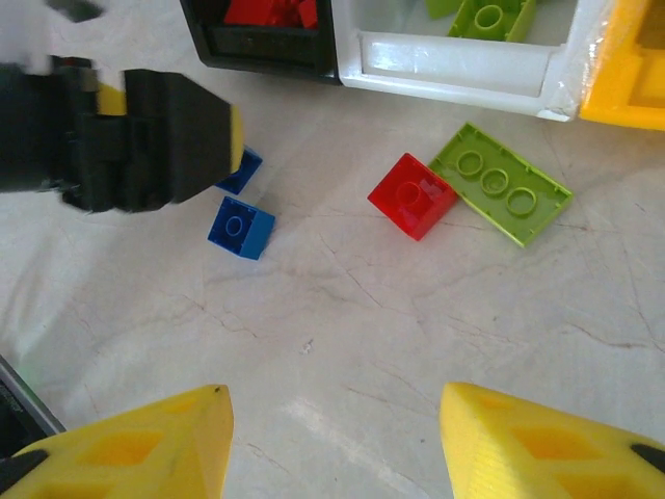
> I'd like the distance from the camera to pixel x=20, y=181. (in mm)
about 175 millimetres
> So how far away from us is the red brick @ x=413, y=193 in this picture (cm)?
about 20.8 centimetres
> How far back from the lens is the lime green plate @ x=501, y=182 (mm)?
about 200 millimetres
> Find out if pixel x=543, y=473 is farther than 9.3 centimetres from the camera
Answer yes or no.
no
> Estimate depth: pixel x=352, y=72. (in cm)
about 22.0 centimetres
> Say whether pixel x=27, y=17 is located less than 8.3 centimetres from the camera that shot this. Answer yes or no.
no
